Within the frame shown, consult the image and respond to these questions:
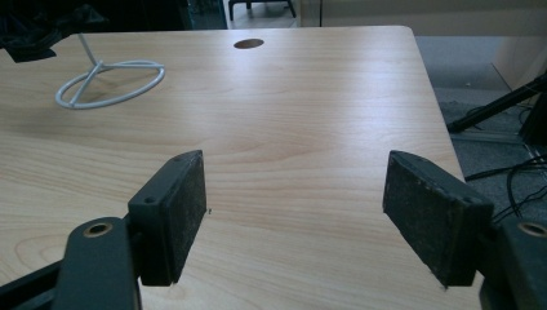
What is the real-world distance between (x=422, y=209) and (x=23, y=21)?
1.215 feet

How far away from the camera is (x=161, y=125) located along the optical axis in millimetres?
280

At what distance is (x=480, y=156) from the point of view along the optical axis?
1.199 m

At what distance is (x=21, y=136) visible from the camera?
29.0cm

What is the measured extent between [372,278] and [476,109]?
1.547 m

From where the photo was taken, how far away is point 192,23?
1.614m

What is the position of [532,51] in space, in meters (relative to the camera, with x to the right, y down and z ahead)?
(1.376, -0.550, 1.483)

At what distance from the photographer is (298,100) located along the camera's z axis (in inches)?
11.62

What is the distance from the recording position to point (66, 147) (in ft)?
0.867

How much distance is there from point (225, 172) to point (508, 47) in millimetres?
2245

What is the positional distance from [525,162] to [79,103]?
1.481 metres

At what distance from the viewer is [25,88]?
39.5cm

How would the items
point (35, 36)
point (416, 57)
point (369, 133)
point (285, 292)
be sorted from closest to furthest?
point (285, 292) → point (369, 133) → point (35, 36) → point (416, 57)

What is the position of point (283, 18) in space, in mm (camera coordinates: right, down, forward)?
(114, -1520, 3128)

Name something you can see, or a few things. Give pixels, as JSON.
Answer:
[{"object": "black bow tie", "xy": [32, 39]}]

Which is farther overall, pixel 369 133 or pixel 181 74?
pixel 181 74

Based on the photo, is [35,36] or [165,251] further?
[35,36]

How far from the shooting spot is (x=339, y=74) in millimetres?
334
